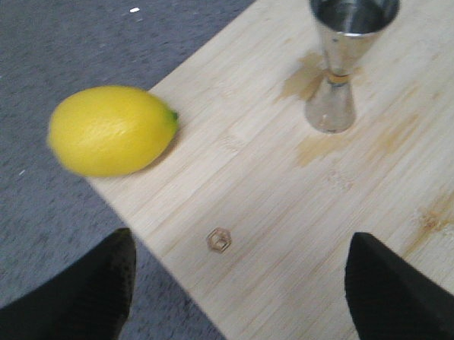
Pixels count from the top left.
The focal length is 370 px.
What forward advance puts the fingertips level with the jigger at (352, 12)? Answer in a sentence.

The approach-axis offset between the TCP and the jigger at (352, 12) is 0.124 m.

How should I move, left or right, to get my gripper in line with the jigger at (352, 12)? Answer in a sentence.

Compared with the jaws, the jigger at (352, 12) is off to the right.

